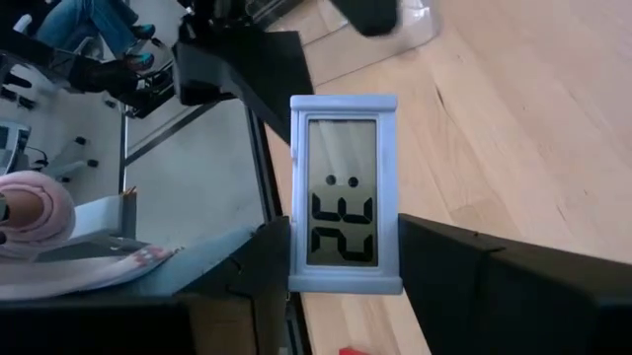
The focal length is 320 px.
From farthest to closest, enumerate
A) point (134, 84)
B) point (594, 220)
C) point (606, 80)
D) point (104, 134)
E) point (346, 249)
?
point (104, 134) → point (134, 84) → point (606, 80) → point (594, 220) → point (346, 249)

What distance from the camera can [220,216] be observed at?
5.475 ft

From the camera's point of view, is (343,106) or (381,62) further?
(381,62)

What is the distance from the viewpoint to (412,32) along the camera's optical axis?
40.5 cm

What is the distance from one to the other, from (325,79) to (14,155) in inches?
118.30

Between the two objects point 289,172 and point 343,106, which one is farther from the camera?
point 289,172

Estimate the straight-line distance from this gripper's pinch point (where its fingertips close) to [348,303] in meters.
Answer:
0.265

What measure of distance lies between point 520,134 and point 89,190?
9.097 ft

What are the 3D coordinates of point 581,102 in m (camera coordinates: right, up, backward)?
(0.245, 0.069, -0.292)

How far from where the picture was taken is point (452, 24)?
0.380 metres

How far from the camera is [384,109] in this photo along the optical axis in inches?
4.05

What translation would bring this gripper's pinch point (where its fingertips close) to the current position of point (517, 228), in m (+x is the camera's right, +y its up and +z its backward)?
(0.173, -0.028, -0.178)

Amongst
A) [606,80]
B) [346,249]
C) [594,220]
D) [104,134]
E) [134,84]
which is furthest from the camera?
[104,134]

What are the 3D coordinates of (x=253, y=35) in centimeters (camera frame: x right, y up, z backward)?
(-2.9, 6.6, -15.1)

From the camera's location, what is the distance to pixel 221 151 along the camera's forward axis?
1816mm

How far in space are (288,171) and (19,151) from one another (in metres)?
3.032

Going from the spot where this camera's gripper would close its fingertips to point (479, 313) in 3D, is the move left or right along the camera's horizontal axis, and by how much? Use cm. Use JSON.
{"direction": "right", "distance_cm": 2.0}

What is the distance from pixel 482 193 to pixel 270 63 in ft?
0.843

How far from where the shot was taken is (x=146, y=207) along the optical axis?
201.0 cm

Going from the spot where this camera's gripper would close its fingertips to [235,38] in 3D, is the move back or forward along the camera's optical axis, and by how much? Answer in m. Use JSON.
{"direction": "forward", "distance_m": 0.037}

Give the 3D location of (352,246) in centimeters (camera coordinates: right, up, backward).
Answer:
(1.1, -2.1, -9.8)

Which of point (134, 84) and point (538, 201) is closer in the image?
point (538, 201)

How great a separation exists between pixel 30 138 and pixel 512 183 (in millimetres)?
3897

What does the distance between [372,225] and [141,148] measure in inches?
97.86

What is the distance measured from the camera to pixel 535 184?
29.0 centimetres

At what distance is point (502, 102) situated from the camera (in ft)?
1.070

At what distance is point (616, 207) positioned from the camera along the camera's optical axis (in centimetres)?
25.8
